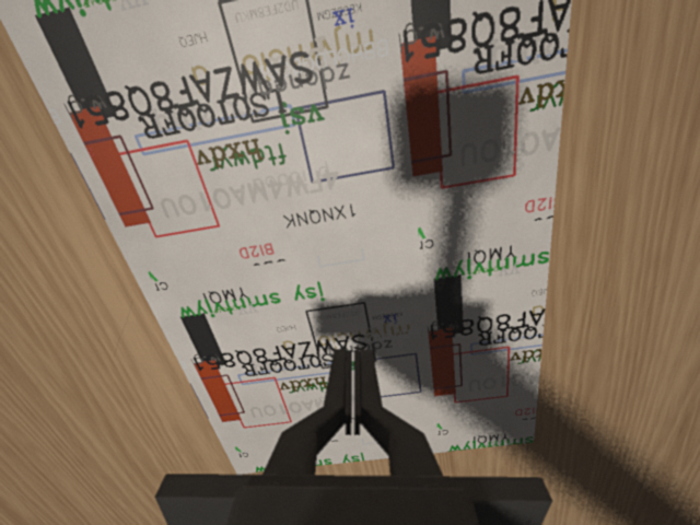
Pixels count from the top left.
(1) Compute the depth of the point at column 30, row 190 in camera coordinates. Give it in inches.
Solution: 6.3 in
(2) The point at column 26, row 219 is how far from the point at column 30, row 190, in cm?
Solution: 1.6 cm
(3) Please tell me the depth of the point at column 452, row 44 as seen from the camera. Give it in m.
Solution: 0.133 m
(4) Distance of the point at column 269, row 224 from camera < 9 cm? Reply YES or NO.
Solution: NO
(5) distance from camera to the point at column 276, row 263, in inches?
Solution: 6.9 in
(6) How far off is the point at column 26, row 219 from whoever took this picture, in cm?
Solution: 16.7 cm
